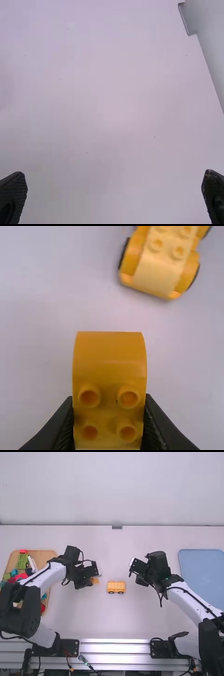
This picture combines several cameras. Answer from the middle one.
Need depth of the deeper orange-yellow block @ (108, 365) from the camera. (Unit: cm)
7.5 cm.
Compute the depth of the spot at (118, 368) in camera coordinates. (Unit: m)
0.075 m from the camera.
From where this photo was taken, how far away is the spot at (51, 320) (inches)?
Close to 6.4 in.
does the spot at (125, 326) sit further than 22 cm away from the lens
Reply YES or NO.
NO
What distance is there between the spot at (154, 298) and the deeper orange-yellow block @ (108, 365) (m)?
Around 0.109 m.
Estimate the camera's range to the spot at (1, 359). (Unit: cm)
16.1 cm or so.
